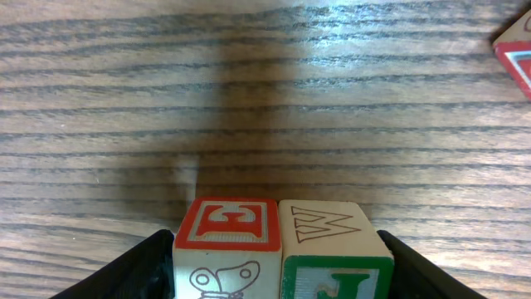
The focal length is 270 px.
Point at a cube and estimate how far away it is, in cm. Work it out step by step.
Location: (338, 262)
Endpoints: (283, 249), (387, 249)
Size in the image = 387 - 283 = 104 px
Real size ≈ 2.9 cm
Depth = focal length * real size / size in the image = 270 * 2.9 / 104 = 7.5 cm
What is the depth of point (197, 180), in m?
0.10
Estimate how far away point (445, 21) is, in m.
0.08
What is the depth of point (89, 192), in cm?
9.7
